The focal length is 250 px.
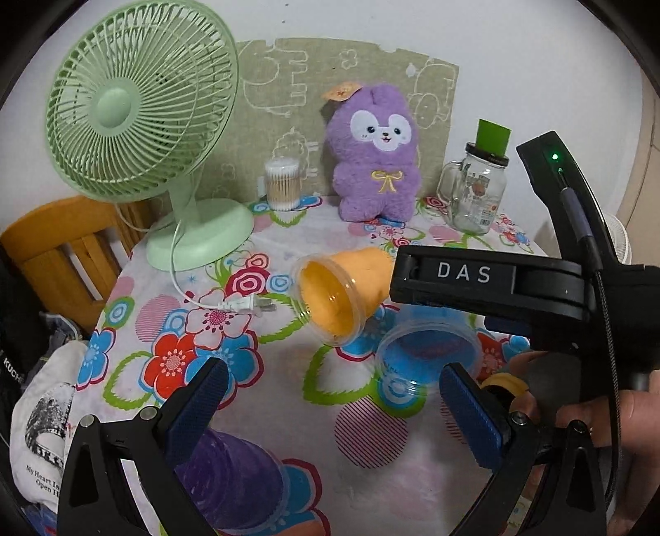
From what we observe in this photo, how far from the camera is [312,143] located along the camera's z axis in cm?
36.9

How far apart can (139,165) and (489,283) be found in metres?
0.27

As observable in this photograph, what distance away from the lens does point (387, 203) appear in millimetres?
344

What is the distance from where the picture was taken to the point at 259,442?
15.3 cm

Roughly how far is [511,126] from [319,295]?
1.827ft

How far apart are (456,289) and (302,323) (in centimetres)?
16.2

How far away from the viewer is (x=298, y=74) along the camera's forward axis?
28.0 cm

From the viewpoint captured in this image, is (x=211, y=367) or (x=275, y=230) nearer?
(x=211, y=367)

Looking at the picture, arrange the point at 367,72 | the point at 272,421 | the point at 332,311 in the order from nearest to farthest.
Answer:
the point at 272,421 < the point at 332,311 < the point at 367,72

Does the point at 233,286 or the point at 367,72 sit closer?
the point at 233,286

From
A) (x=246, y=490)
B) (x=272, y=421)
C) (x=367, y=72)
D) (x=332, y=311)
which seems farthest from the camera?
(x=367, y=72)

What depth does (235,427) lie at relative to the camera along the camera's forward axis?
0.522 feet

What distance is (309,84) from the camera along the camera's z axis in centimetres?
29.6

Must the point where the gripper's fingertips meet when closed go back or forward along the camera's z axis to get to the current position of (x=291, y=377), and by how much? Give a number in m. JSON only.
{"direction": "forward", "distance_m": 0.063}

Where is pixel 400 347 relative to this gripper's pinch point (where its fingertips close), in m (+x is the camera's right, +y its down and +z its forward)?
(0.052, 0.011, 0.054)

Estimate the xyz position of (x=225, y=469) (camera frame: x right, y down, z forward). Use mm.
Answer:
(-45, 76, 79)

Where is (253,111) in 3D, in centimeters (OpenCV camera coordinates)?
(-12.2, -27.4, 31.0)

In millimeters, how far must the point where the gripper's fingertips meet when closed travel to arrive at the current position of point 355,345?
91

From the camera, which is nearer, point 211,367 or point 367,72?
point 211,367

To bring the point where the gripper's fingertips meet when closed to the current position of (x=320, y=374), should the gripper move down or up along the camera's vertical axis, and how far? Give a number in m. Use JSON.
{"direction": "down", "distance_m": 0.035}

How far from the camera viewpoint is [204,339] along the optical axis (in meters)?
0.21

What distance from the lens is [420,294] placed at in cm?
11.5

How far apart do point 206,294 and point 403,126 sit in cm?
34.3

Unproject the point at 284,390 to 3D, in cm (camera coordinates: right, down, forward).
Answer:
(-3.7, 8.0, 18.5)

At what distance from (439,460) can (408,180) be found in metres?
0.34

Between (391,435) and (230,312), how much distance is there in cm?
18.4

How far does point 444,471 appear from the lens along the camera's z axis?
0.446 feet
